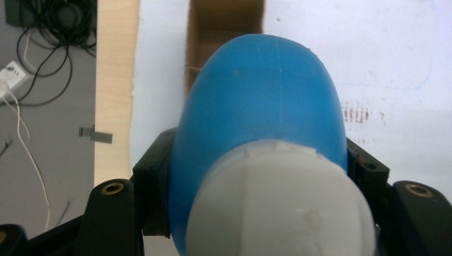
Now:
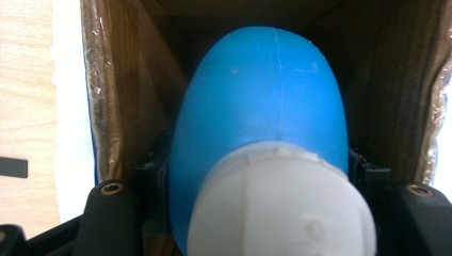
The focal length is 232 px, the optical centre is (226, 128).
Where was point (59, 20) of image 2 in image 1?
[136, 65]
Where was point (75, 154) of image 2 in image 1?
[139, 130]
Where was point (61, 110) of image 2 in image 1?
[134, 108]
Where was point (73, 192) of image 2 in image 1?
[137, 150]
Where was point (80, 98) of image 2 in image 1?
[144, 102]
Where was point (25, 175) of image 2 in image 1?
[110, 142]
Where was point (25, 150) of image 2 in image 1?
[111, 129]
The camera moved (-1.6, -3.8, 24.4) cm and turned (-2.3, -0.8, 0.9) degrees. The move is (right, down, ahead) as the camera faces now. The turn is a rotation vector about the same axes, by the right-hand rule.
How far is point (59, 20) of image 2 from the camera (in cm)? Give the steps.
In image 1: (136, 65)
Lens distortion: small
Without the rotation = (136, 65) rotated by (2.3, 0.8, -0.9) degrees = (138, 57)
Parallax in x = 138 - 59 = 79 px
Pixels from centre = 138 - 226 = -88 px
Depth = (focal length * move right - pixels from centre * move ahead) / parallax = (232 * (-1.6) - (-88) * 24.4) / 79 = (-371.2 - (-2147.2)) / 79 = 1776 / 79 = 22.5 cm
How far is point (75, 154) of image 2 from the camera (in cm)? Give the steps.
In image 1: (139, 130)
Lens distortion: small
Without the rotation = (139, 130) rotated by (2.3, 0.8, -0.9) degrees = (143, 122)
Parallax in x = 143 - 75 = 68 px
Pixels from centre = 143 - 226 = -83 px
Depth = (focal length * move right - pixels from centre * move ahead) / parallax = (232 * (-1.6) - (-83) * 24.4) / 68 = (-371.2 - (-2025.2)) / 68 = 1654 / 68 = 24.3 cm
